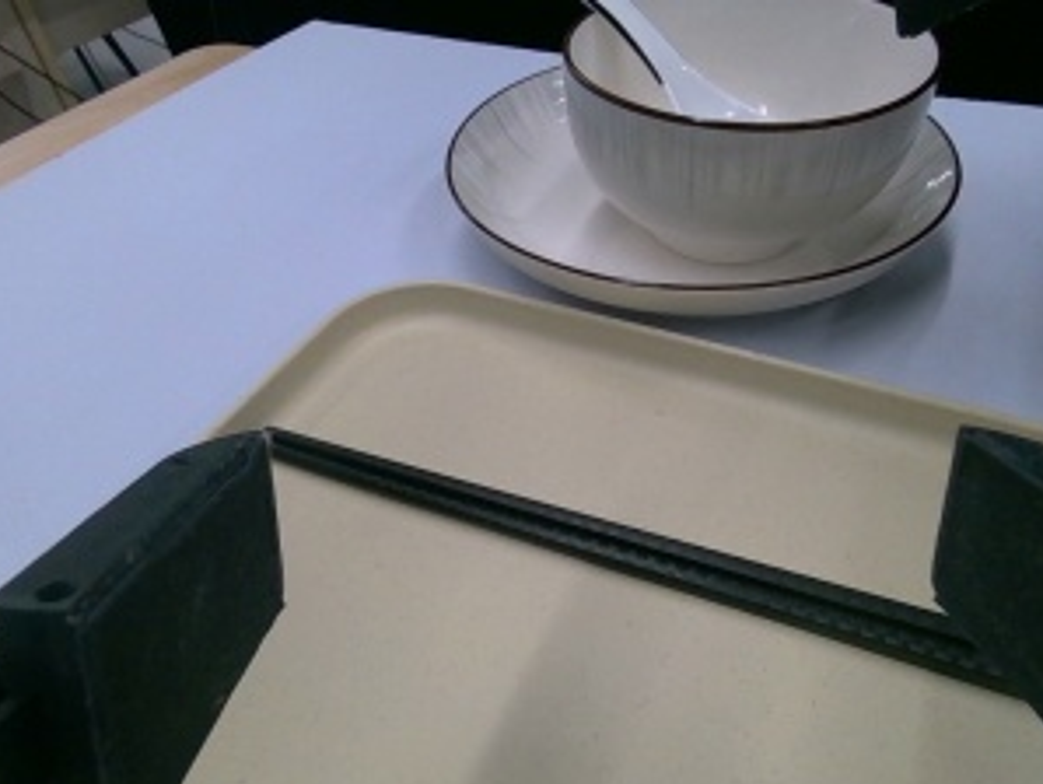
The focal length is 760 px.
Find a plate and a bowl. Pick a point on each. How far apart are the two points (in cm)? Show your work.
Plate: pixel (526, 194), depth ≈ 29.1 cm
Bowl: pixel (733, 183), depth ≈ 20.7 cm
Gap across the image ≈ 6.1 cm
Depth gap = 29.1 − 20.7 = 8.4 cm
Total distance = √(gap across the image² + depth gap²) = √(6.1² + 8.4²) = 10.4 cm
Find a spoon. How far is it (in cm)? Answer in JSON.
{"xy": [701, 89], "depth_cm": 26.2}
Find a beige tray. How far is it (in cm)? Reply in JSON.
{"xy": [495, 691], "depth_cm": 16.5}
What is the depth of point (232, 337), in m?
0.260
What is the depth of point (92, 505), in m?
0.211
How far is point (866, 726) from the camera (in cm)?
15.4
